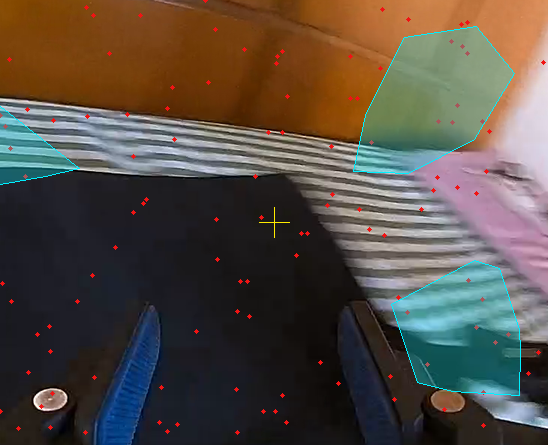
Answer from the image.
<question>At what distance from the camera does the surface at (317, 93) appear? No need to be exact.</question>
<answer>About 0.65 m.</answer>
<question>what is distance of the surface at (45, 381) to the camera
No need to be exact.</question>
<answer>That's 0.21 m.</answer>
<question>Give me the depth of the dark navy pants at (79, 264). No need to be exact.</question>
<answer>Somewhere near 0.29 m.</answer>
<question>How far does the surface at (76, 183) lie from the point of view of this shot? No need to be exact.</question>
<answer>The surface at (76, 183) sits about 0.35 m away.</answer>
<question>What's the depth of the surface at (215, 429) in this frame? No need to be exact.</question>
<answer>0.24 m, roughly.</answer>
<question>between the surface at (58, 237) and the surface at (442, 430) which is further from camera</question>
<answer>Farther: the surface at (58, 237)</answer>
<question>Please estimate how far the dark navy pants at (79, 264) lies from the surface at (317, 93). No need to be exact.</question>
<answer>~0.47 m</answer>
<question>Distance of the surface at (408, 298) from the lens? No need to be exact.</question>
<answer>0.42 m.</answer>
